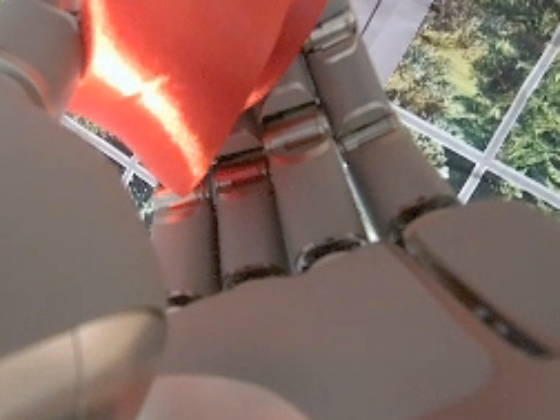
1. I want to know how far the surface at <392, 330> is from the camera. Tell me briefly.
Approximately 6.7 cm.
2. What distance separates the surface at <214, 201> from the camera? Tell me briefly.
Depth: 12.5 cm.
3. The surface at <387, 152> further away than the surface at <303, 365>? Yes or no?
yes
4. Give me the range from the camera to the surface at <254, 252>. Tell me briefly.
11.4 cm, roughly.
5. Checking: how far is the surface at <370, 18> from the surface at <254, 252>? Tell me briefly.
Straight line: 47.5 cm.
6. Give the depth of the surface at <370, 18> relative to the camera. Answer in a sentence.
It's about 53.6 cm away.
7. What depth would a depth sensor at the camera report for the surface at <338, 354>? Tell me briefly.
Somewhere near 6.5 cm.
